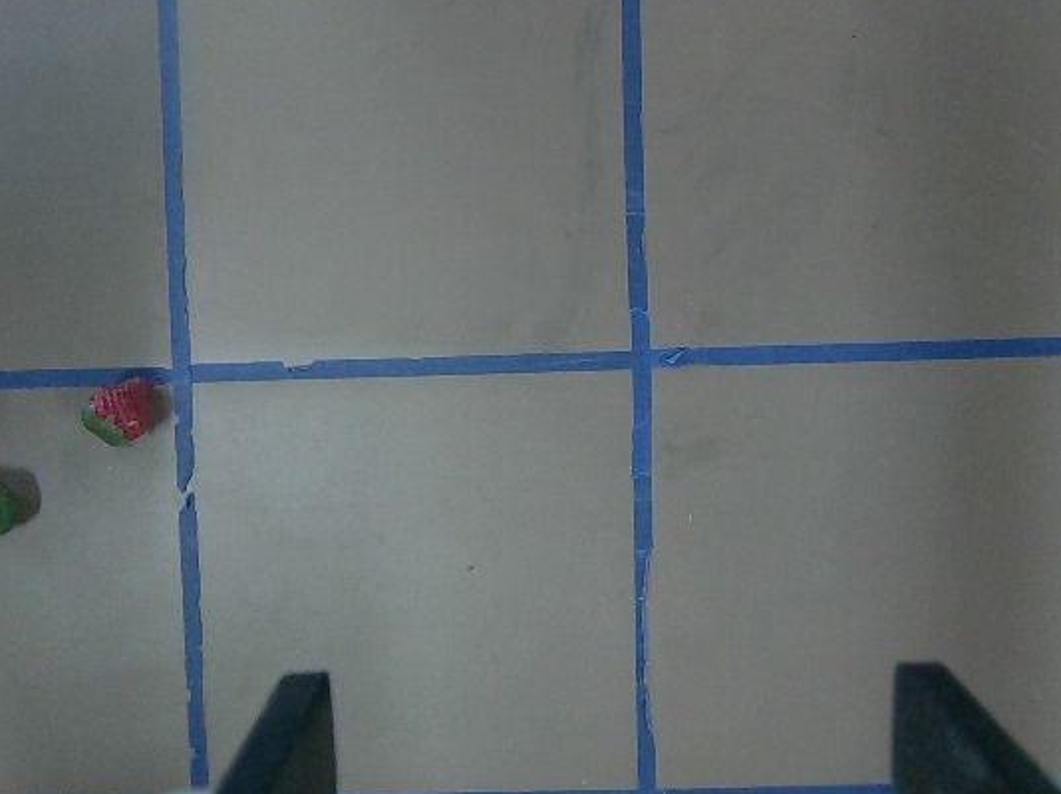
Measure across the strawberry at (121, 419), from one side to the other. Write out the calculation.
Real size ≈ 3.0 cm
Opposite edges: (111, 385), (128, 442)
Size in pixels = √((128 − 111)² + (442 − 385)²) = 59 px
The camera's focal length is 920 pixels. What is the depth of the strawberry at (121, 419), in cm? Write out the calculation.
Depth = focal length × real size ÷ size in pixels = 920 × 3.0 ÷ 59 = 46.8 cm
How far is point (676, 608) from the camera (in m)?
0.49
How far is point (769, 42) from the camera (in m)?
0.48
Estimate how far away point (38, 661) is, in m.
0.50
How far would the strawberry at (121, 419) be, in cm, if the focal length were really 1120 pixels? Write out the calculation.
Depth = focal length × real size ÷ size in pixels = 1120 × 3.0 ÷ 59 = 56.9 cm
